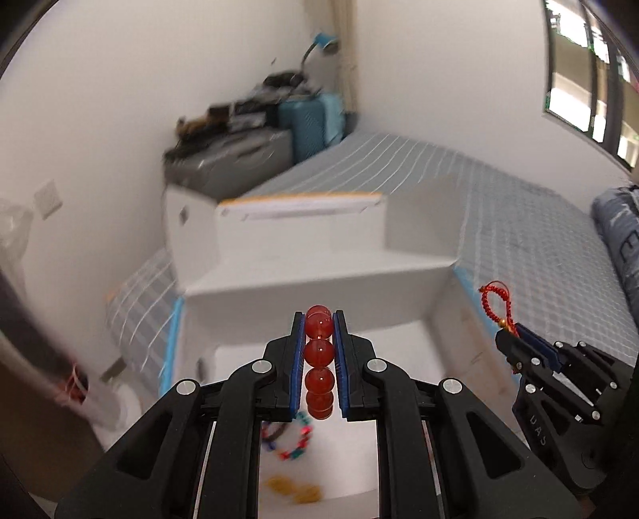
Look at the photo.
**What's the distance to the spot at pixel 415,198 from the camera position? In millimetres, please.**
I'd say 376 mm.

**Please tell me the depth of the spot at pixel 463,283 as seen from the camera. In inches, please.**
Depth: 10.4 in.

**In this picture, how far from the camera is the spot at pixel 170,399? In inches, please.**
2.1 in or so.

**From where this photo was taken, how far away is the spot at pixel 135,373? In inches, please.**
Somewhere near 12.3 in.

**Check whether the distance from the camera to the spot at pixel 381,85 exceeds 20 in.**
Yes.

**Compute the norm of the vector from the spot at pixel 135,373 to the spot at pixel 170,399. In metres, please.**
approx 0.413 m

